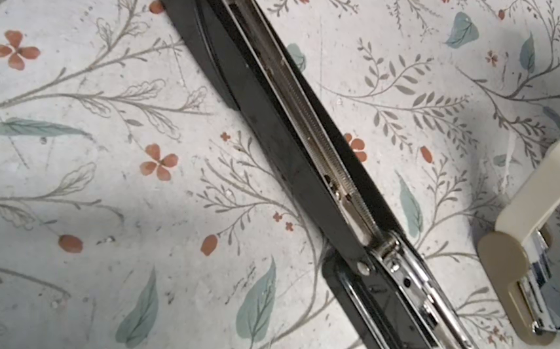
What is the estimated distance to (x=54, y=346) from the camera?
0.469 ft

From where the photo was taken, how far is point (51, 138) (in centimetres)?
15.9

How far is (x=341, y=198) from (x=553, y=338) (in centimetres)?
15.3

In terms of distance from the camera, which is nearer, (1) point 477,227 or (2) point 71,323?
(2) point 71,323

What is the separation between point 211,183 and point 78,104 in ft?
0.187

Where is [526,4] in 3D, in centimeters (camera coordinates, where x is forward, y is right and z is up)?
(31.6, 17.4, 11.1)

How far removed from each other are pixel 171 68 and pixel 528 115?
228 millimetres

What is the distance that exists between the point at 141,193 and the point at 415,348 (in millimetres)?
123

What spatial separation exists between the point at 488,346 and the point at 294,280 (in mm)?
114

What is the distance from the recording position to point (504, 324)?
0.231m

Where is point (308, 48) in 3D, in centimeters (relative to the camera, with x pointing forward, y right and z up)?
(22.0, 1.4, 5.8)

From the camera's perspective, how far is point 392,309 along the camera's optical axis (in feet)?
0.584

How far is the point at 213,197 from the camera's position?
0.179 meters

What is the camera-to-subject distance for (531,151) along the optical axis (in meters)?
0.277

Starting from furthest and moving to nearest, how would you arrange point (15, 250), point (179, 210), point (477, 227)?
point (477, 227), point (179, 210), point (15, 250)

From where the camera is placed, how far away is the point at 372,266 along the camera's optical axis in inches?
6.80

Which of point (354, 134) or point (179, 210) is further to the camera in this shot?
point (354, 134)

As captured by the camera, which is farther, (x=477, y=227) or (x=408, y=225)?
(x=477, y=227)

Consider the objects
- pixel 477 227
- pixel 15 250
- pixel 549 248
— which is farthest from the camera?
pixel 549 248

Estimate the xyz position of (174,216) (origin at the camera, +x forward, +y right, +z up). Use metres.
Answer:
(0.171, -0.041, -0.015)

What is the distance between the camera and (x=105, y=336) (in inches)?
5.91

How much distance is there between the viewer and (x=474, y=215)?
242 millimetres

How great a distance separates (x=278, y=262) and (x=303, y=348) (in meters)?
0.035
